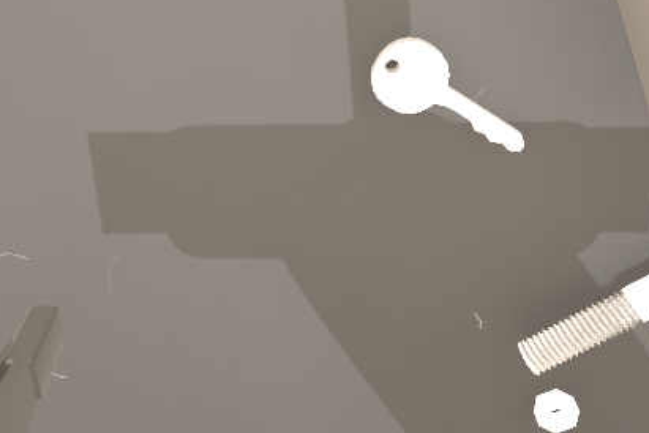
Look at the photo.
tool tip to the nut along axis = 9 centimetres.
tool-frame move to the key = 3 centimetres to the right, 1 centimetre up and 9 centimetres forward.
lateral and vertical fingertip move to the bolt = 9 centimetres to the right and 6 centimetres down.
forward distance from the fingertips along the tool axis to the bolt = 8 centimetres.
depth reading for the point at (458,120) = 21 centimetres.
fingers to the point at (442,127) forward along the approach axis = 10 centimetres.
